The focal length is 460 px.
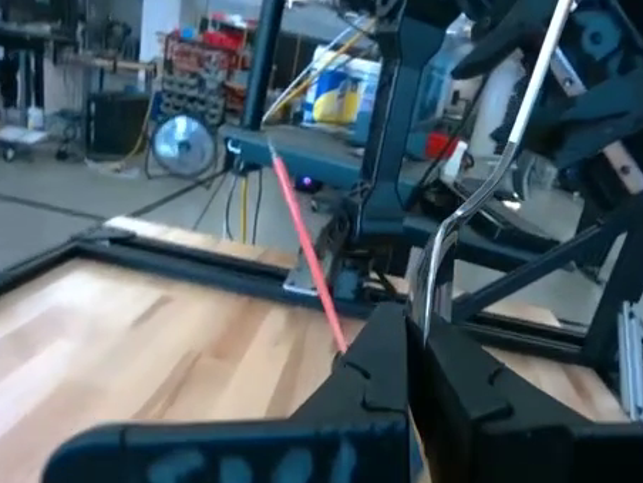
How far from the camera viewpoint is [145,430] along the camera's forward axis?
1.45 inches

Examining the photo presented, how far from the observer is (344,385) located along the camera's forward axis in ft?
0.223

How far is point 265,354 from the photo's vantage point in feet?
1.675

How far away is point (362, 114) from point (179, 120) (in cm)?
276.0

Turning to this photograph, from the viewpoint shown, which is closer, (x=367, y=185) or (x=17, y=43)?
(x=367, y=185)

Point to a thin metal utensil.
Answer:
[531, 99]

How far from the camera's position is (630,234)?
20.91 inches

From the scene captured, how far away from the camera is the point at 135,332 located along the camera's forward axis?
0.510 metres

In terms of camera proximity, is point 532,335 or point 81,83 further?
point 81,83

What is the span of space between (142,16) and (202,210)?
2113 millimetres

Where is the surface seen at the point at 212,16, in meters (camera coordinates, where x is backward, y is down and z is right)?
(-4.235, -2.003, -0.956)

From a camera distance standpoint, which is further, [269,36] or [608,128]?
[269,36]

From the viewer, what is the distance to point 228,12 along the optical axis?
13.745ft

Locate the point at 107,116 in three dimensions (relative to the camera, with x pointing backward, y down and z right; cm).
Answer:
(-397.5, -102.4, -173.5)

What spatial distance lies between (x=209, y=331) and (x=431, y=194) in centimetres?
61.8

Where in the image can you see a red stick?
(306, 248)

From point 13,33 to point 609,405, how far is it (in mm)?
4515

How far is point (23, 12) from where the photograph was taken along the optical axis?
368.0 centimetres

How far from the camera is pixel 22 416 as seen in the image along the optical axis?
38.0 centimetres
